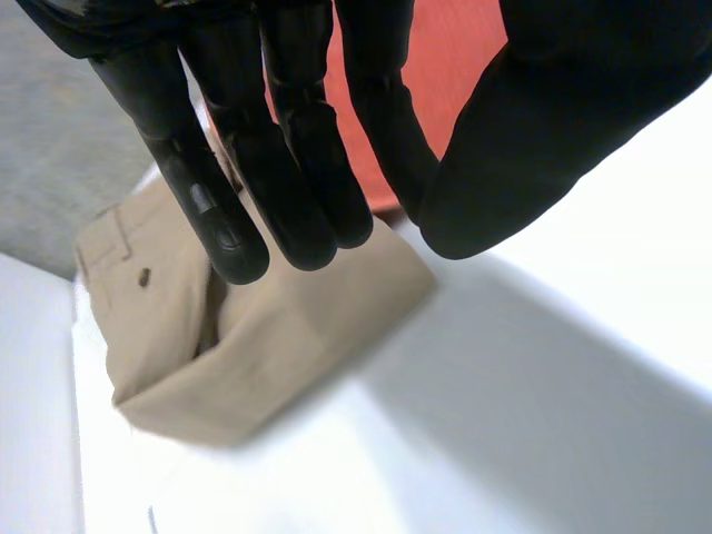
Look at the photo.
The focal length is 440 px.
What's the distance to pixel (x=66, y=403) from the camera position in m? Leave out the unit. 0.463
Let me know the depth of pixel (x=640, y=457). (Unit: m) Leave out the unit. 0.167
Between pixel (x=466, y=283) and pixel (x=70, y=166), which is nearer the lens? pixel (x=466, y=283)
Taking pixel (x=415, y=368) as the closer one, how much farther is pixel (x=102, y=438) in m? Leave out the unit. 0.165
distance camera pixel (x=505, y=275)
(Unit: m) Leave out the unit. 0.230
